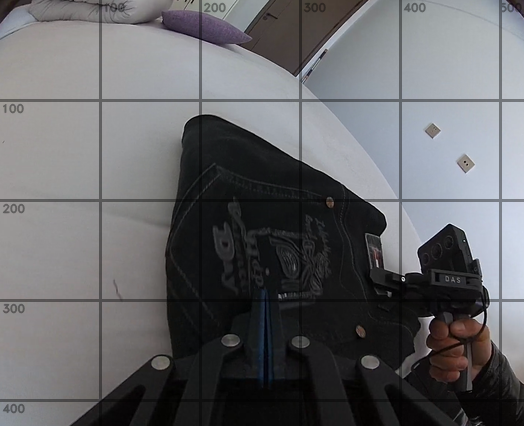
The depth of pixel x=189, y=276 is 11 centimetres.
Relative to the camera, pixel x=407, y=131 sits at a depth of 139 centimetres.
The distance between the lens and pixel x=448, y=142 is 107 centimetres.
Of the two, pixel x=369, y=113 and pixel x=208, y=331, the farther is pixel x=369, y=113.
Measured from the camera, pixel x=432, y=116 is 119 centimetres away.
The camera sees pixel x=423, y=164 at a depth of 125 centimetres.
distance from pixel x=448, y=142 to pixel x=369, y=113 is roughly 84 centimetres
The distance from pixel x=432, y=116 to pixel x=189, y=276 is 184 centimetres.
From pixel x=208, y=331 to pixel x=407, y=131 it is 185 centimetres.
